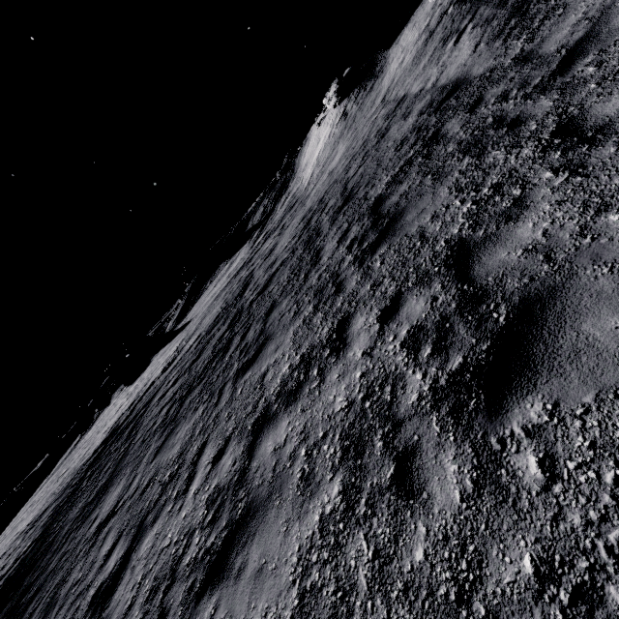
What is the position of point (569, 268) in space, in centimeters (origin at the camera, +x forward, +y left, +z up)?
(284, -238, 38)

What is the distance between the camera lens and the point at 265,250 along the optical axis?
55.6ft

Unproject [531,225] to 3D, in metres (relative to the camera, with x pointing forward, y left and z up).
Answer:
(3.52, -2.52, 0.95)

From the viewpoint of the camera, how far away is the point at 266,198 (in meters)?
37.6

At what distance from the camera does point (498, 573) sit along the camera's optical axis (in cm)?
192

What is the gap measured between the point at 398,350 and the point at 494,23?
36.0 ft

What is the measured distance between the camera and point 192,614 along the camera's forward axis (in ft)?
12.2

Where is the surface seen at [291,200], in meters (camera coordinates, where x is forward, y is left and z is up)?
(23.47, 1.36, 8.25)

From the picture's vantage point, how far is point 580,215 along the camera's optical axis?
10.2 ft

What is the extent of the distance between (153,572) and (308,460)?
12.1ft

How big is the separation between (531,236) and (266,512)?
4498mm

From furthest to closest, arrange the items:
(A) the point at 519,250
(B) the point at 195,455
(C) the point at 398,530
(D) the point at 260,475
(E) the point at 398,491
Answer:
(B) the point at 195,455, (D) the point at 260,475, (A) the point at 519,250, (E) the point at 398,491, (C) the point at 398,530

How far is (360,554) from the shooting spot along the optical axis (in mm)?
2635

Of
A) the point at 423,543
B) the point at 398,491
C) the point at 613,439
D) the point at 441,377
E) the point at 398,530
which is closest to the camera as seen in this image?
the point at 613,439

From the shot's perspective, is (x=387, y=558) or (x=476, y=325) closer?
(x=387, y=558)

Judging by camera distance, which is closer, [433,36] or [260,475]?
[260,475]

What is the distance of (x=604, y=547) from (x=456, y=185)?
519cm

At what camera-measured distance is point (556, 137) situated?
4.17 m

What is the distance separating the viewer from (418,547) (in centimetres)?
233

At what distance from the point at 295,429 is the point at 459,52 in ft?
40.9

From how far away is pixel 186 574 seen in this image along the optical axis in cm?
430

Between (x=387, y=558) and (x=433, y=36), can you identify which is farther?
(x=433, y=36)

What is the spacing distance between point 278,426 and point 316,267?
4.57 metres
